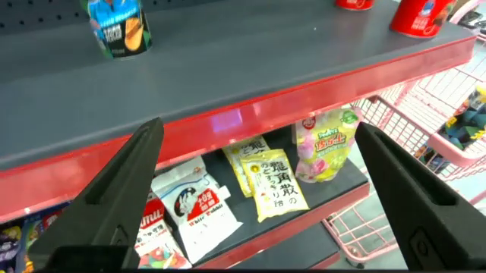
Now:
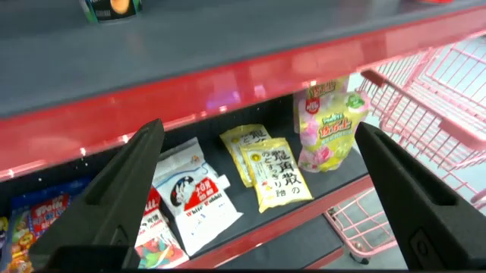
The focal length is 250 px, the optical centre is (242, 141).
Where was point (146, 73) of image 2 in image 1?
[159, 115]
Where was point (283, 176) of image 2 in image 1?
[281, 187]
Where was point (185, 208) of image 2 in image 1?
[188, 218]
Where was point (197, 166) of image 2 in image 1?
[199, 177]
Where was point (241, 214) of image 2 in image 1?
[241, 223]
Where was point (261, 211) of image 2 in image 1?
[260, 220]
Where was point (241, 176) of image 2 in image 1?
[241, 186]
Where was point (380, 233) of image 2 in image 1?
[374, 239]
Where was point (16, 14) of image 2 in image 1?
[38, 49]
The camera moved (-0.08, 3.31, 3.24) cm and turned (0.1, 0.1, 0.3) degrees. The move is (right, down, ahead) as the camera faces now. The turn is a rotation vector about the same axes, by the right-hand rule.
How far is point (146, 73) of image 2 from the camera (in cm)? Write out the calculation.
Same point in image 1: (159, 115)
Lens distortion: small
Without the rotation = (159, 115) rotated by (-0.1, -0.1, -0.3) degrees = (158, 116)
Disparity in y = 116 - 73 = 43 px
Pixels from centre = 116 - 141 = -25 px
Depth = (focal length × move down - pixels from centre × move ahead) / disparity = (250 × 3.31 - (-25) × 3.24) / 43 = (827.5 - (-81)) / 43 = 908.5 / 43 = 21.1 cm
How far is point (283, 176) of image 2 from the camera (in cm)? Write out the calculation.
Same point in image 1: (281, 187)
Lens distortion: small
Without the rotation = (281, 187) rotated by (-0.1, -0.1, -0.3) degrees = (281, 187)
Disparity in y = 187 - 176 = 11 px
Pixels from centre = 187 - 141 = 46 px
Depth = (focal length × move down - pixels from centre × move ahead) / disparity = (250 × 3.31 - 46 × 3.24) / 11 = (827.5 - 149.04) / 11 = 678.46 / 11 = 61.7 cm
